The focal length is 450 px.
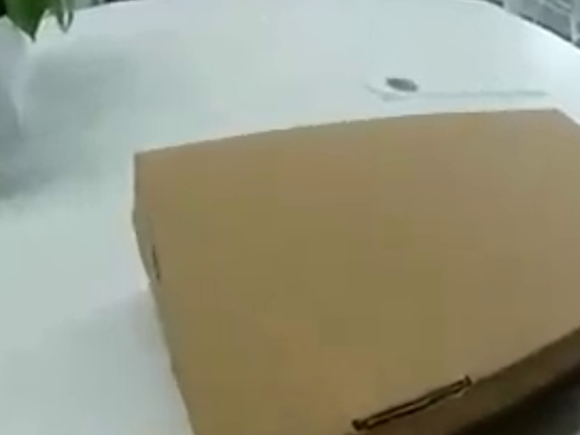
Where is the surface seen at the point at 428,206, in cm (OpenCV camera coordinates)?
(6.0, -0.5, 19.0)

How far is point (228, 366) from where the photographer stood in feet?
0.426

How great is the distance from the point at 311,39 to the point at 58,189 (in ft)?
1.456

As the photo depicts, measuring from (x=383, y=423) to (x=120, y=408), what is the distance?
5.65 inches

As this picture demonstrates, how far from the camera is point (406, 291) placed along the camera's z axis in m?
0.154

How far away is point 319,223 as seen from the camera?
17.8 centimetres

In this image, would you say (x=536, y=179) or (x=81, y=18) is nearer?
(x=536, y=179)

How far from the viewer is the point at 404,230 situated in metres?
0.178

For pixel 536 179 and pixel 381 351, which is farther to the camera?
pixel 536 179

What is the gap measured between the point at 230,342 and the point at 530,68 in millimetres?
749

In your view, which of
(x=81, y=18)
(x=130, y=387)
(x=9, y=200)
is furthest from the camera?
(x=81, y=18)

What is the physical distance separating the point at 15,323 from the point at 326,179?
0.201 metres

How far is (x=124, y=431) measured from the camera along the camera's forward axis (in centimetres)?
19.0

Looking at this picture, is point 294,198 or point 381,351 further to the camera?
point 294,198

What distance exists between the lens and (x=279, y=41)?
61.9 centimetres

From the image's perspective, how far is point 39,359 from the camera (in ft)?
0.708

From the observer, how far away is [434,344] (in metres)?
0.138

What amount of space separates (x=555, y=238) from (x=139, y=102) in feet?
1.345

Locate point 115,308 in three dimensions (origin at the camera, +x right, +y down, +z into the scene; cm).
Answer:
(-10.3, 5.2, 24.8)

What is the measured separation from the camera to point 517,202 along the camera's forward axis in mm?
198

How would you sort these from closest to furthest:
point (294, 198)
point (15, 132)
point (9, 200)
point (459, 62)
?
1. point (294, 198)
2. point (9, 200)
3. point (15, 132)
4. point (459, 62)

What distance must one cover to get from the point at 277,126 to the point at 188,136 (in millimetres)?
83

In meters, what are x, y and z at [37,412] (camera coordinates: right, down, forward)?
(-0.131, 0.099, 0.191)
